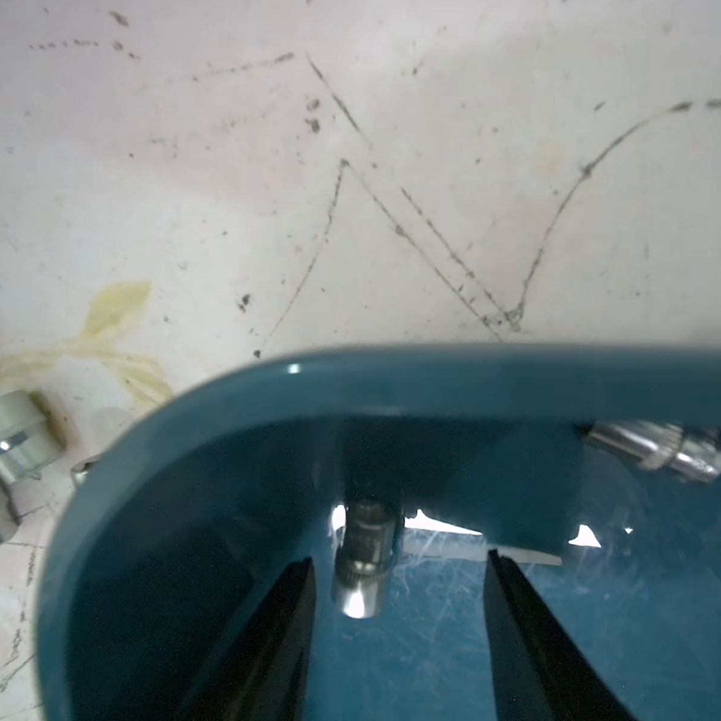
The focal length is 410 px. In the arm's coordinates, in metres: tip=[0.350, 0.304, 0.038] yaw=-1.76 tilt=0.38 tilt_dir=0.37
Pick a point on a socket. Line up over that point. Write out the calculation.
Socket: pixel (363, 562)
Spot straight below the gripper: (409, 540)
Gap right in the picture ≈ -0.012 m
Gap up in the picture ≈ -0.005 m
Picture right, in the arm's axes = (cos(yaw), sin(yaw)) = (cos(-1.76), sin(-1.76)) = (-0.188, -0.982)
Picture up, in the arm's axes = (-sin(yaw), cos(yaw)) = (0.982, -0.188)
Move = gap right * picture right + gap up * picture up = -0.012 * (-0.188, -0.982) + (-0.005) * (0.982, -0.188) = (-0.003, 0.013) m
Target = tip + move = (0.350, 0.304) + (-0.003, 0.013) = (0.347, 0.317) m
Distance to move = sqrt((-0.003)^2 + 0.013^2) = 0.013 m
Already lined up (within 0.02 m)? 0.013 < 0.02, so yes
